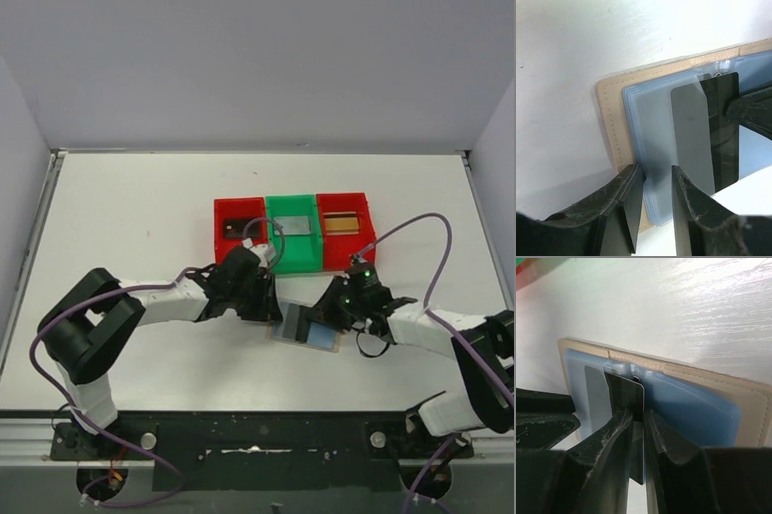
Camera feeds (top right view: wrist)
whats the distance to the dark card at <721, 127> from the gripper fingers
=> 2.3 in
